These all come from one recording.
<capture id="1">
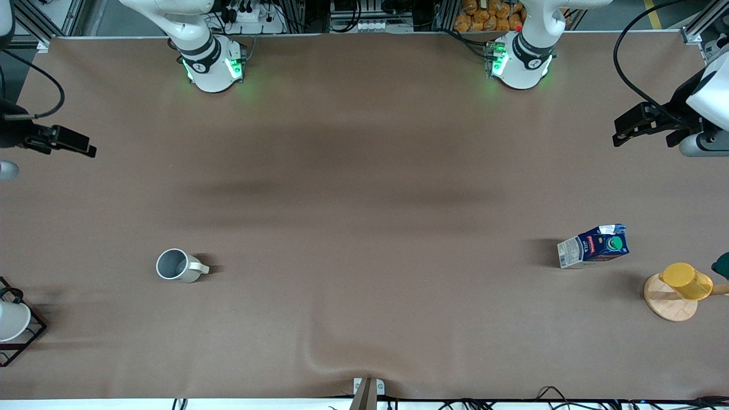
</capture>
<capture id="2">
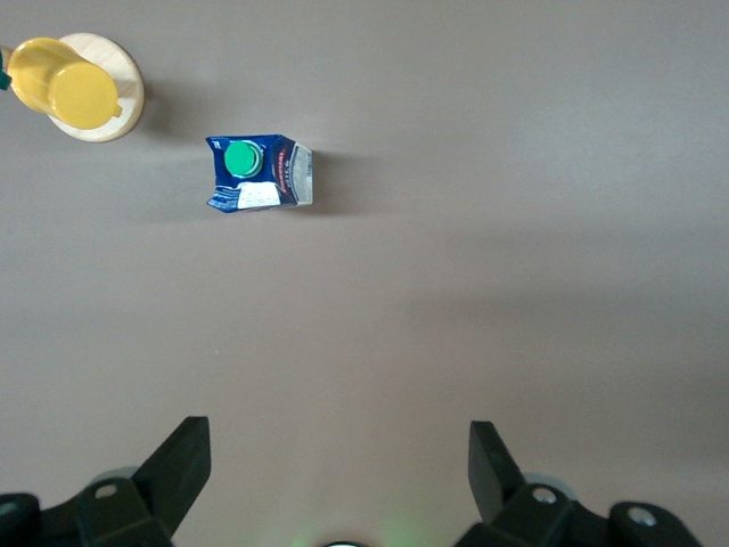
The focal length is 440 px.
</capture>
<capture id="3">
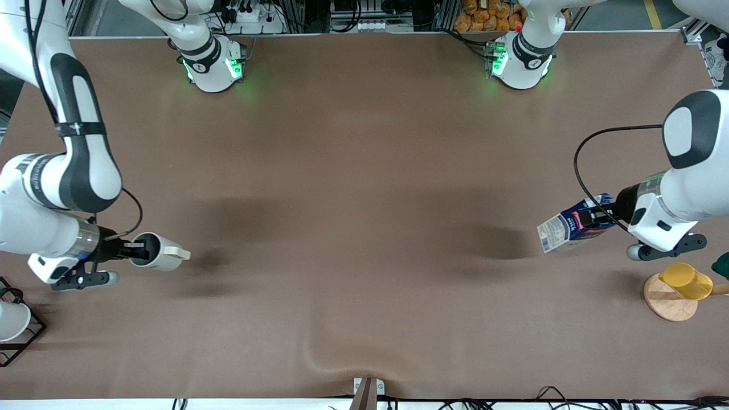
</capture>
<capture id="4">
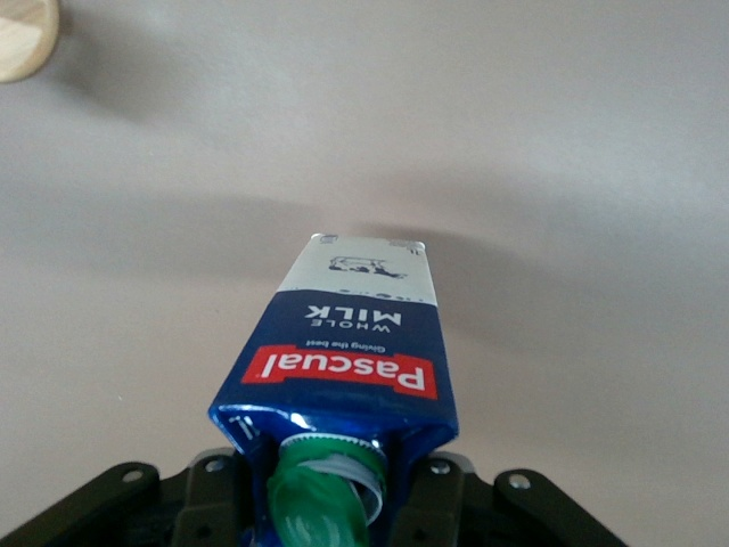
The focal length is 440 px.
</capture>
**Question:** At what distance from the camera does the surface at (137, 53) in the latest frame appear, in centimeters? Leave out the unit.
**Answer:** 38

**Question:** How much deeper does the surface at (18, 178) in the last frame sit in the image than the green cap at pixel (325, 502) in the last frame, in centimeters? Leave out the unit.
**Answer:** 30

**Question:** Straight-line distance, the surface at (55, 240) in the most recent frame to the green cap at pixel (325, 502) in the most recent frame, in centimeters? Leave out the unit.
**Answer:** 44

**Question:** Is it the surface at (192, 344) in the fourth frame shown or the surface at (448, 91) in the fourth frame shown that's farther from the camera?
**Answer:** surface at (192, 344) in the fourth frame shown

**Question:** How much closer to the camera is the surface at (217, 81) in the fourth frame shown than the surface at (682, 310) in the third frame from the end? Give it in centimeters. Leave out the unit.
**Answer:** 24

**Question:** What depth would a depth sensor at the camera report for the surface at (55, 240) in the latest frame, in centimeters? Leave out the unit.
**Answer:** 43

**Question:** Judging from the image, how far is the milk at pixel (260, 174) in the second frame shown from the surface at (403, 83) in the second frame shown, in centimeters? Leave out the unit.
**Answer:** 27

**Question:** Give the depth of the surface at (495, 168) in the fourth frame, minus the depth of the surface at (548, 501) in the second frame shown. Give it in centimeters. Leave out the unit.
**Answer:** 31

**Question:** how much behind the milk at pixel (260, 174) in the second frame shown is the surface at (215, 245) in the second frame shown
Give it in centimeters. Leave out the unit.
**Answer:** 21

